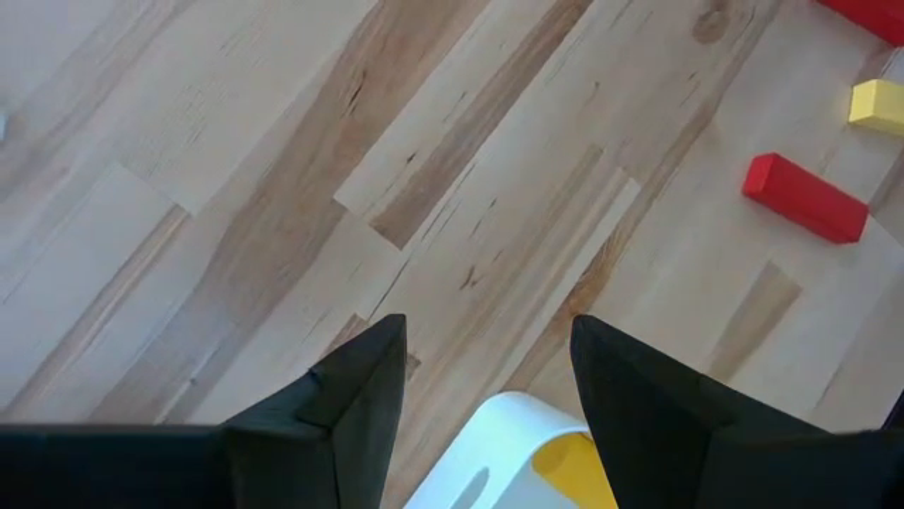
Prompt: If the camera pans steadily, which direction, right or left, keeps the red block at (783, 185) in view the longest?
(A) right
(B) left
Response: A

Prompt: If the robot kept only the right half of the image, would the red block at (783, 185) still be visible?
(A) yes
(B) no
Response: A

